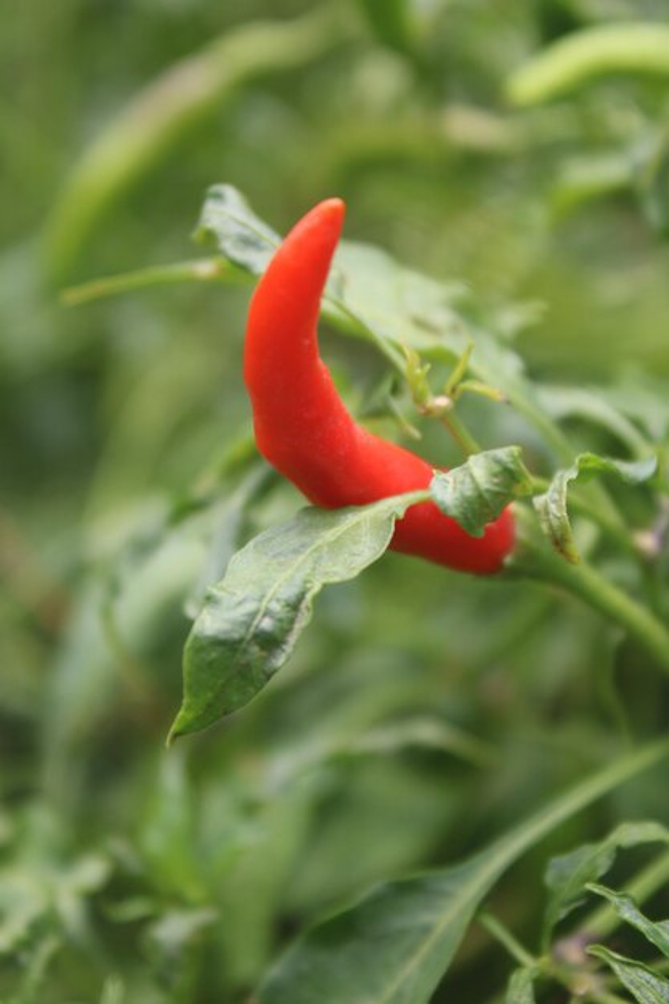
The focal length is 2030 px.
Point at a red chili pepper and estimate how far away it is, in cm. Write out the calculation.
Pixel: (324, 417)
Endpoints: (260, 279), (456, 568)
Size in the image = √((456 − 260)² + (568 − 279)²) = 349 px
Physical size ≈ 4.1 cm
Depth = focal length × physical size / size in the image = 2030 × 4.1 / 349 = 23.8 cm
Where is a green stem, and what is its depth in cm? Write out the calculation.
Pixel: (156, 279)
Endpoints: (61, 294), (249, 273)
Size in the image = √((249 − 61)² + (294 − 273)²) = 189 px
Physical size ≈ 2.6 cm
Depth = focal length × physical size / size in the image = 2030 × 2.6 / 189 = 27.9 cm
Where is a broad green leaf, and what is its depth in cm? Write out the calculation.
Pixel: (273, 602)
Endpoints: (170, 733), (398, 496)
Size in the image = √((398 − 170)² + (733 − 496)²) = 329 px
Physical size ≈ 3.8 cm
Depth = focal length × physical size / size in the image = 2030 × 3.8 / 329 = 23.4 cm
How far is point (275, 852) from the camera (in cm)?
34.3
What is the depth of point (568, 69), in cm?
33.9
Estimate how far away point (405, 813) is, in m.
0.357
